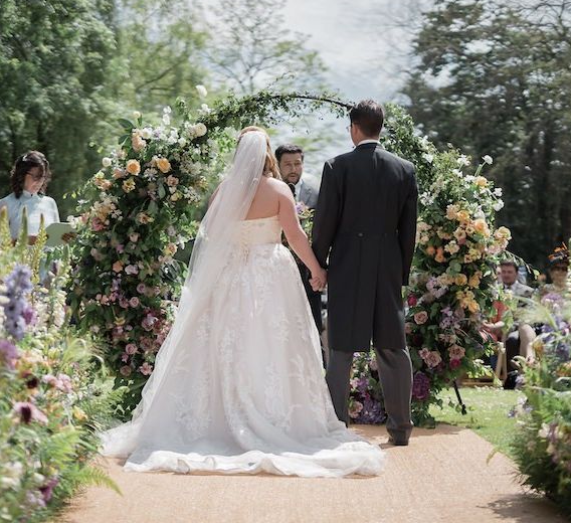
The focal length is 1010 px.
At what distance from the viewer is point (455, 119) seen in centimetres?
2598

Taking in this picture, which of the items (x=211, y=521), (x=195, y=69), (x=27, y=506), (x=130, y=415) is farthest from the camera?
(x=195, y=69)

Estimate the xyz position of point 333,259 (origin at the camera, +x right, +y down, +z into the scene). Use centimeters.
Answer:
(33, -1, 708)

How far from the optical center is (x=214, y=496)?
5.13 m

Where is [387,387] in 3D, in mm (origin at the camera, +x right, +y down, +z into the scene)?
(705, 871, 6980)

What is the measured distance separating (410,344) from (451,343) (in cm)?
37

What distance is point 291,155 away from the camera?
8673 mm

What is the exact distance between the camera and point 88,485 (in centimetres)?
522

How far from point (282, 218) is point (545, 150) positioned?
747 inches

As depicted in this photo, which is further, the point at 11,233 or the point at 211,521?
the point at 11,233

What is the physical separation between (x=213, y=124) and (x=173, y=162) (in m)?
0.46

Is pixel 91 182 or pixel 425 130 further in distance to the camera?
pixel 425 130

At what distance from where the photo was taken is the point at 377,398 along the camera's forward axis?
27.0 ft

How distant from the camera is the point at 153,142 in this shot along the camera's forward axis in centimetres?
818

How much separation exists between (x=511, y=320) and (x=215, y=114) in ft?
12.1

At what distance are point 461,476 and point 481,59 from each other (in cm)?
2203

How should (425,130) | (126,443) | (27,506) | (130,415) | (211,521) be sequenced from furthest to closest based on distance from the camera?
(425,130)
(130,415)
(126,443)
(211,521)
(27,506)

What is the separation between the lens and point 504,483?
5.52 m

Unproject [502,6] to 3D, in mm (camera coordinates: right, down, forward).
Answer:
(5650, -6646, 26372)

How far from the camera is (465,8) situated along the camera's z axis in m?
26.9

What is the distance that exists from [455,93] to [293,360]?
68.8 ft

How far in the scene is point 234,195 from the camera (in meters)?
6.72

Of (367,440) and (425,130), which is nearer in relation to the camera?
(367,440)
